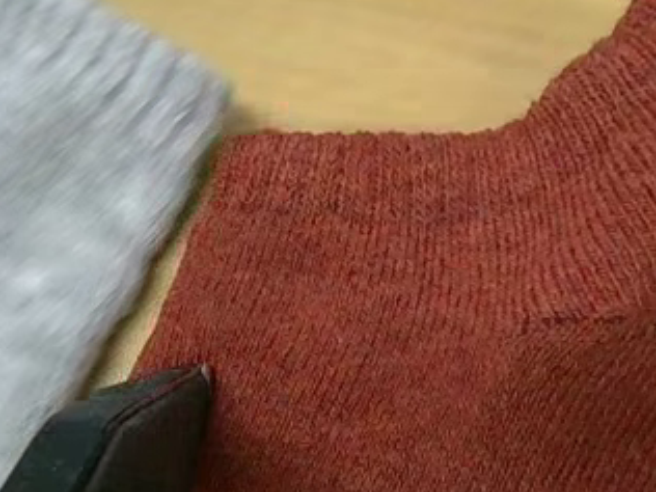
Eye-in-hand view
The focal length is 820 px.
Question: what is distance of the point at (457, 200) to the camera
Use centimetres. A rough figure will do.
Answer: Approximately 11 centimetres.

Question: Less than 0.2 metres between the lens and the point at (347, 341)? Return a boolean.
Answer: true

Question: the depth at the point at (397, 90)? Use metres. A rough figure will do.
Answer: It's roughly 0.13 metres from the lens.

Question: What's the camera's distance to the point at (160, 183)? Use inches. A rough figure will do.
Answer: Its depth is about 5 inches.

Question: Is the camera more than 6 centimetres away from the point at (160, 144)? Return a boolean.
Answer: true

